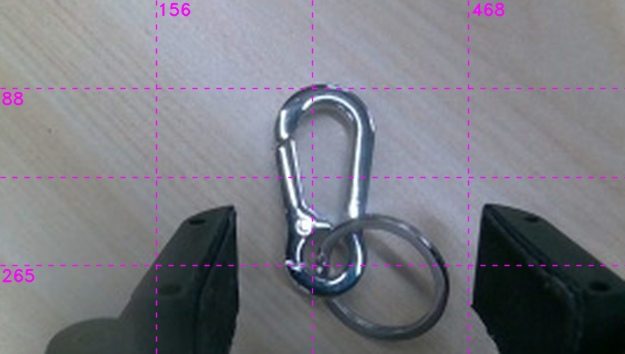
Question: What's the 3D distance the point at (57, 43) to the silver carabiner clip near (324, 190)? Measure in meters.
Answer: about 0.074 m

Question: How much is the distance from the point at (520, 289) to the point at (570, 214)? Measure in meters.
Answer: about 0.054 m

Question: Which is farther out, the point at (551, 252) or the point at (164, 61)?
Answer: the point at (164, 61)

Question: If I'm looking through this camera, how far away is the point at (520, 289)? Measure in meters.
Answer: about 0.080 m

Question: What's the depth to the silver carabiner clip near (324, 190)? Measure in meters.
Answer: about 0.123 m

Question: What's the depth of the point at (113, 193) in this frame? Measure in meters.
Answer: about 0.122 m

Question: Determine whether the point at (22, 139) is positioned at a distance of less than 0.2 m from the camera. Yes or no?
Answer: yes

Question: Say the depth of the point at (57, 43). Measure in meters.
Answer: about 0.126 m

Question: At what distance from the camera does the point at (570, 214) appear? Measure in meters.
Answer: about 0.125 m

